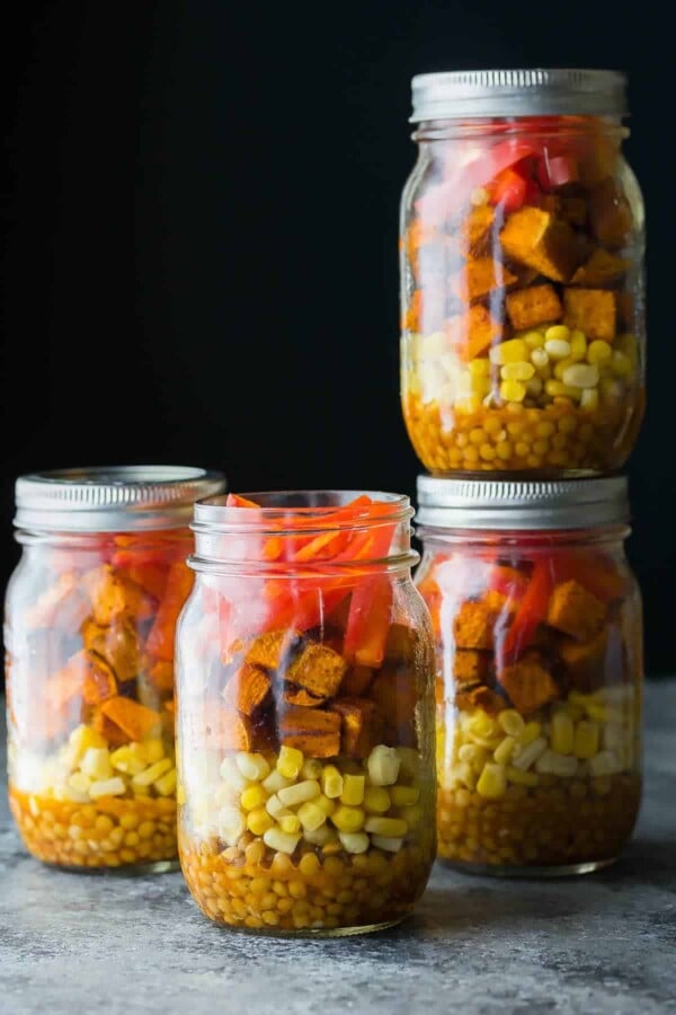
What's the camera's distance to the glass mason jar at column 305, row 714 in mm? 807 mm
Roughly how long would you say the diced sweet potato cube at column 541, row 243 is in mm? 27 mm
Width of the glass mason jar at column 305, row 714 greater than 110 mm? no
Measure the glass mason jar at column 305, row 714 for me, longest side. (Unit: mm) 133 mm
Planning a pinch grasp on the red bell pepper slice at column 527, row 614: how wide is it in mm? 9 mm
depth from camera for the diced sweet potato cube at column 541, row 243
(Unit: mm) 863 mm
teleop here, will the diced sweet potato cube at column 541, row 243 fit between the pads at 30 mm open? yes
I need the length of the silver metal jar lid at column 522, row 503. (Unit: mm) 68 mm
